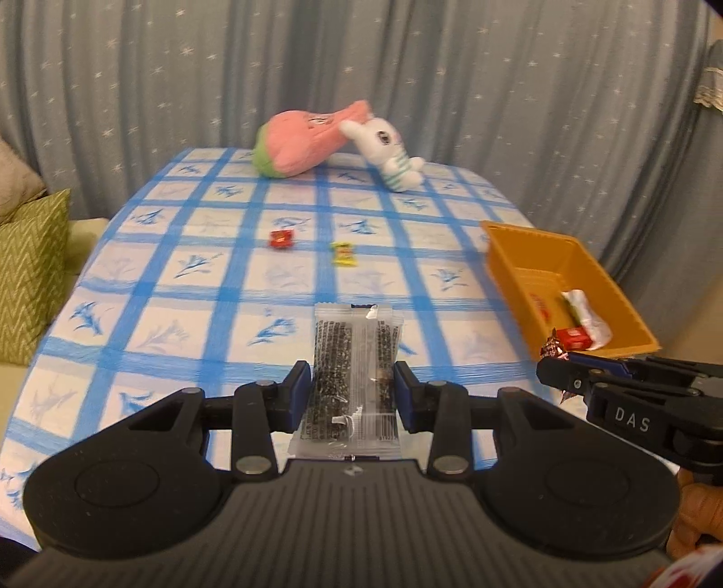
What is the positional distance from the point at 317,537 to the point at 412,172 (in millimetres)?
650

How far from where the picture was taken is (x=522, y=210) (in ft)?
3.496

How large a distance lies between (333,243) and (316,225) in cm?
5.5

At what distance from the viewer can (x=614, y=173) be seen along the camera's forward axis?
90.5cm

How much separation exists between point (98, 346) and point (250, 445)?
334mm

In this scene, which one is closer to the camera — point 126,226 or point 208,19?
point 126,226

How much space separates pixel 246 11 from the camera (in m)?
0.582

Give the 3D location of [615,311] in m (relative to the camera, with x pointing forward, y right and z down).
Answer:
(0.388, 0.389, 0.038)

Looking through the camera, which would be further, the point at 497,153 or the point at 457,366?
the point at 497,153

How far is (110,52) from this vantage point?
0.537m

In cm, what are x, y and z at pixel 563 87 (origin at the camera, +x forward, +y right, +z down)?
(76.9, 66.1, -62.4)

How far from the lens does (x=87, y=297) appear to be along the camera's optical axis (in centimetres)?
32.9

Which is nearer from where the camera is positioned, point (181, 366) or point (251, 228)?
point (181, 366)

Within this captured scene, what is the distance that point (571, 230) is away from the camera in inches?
43.11

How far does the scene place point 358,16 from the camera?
58.5cm

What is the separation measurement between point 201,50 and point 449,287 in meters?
0.786

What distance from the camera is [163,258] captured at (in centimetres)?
40.9
